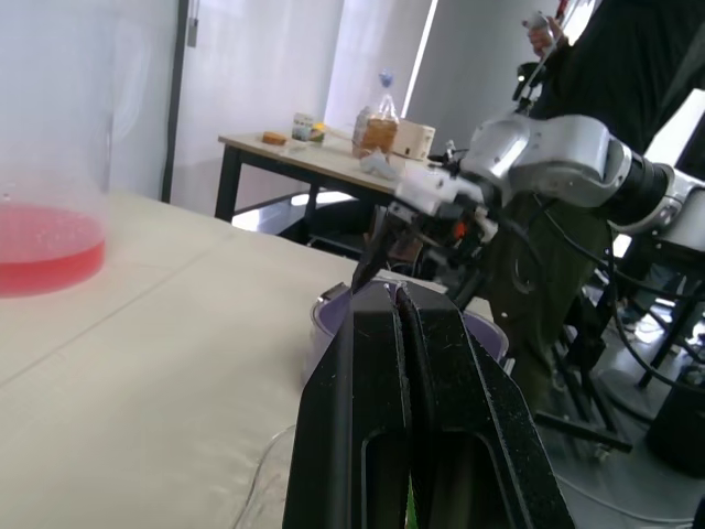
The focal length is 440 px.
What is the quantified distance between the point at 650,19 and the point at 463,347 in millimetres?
1103

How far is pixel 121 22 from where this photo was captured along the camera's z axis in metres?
0.390

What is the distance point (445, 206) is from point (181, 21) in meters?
1.046

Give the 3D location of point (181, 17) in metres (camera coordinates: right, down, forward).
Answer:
(-0.422, -0.606, 1.047)

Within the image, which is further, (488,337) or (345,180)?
(345,180)

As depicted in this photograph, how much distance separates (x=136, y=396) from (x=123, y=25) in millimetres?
333

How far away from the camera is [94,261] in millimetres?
454

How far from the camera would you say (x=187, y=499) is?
0.251 metres

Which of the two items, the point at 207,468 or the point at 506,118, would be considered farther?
the point at 506,118

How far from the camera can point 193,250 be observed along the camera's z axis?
566mm

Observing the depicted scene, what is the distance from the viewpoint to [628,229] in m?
0.365

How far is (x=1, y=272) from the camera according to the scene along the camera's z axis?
0.377 m

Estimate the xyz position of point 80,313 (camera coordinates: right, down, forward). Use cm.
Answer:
(-25.1, 4.5, 39.4)

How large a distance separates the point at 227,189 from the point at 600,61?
952mm

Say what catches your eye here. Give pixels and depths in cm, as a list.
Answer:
- person (618, 66): 87.9 cm

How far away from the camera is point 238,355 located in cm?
38.9

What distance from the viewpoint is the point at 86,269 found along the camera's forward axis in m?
0.443

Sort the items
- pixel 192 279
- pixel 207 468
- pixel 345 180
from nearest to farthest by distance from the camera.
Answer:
pixel 207 468, pixel 192 279, pixel 345 180
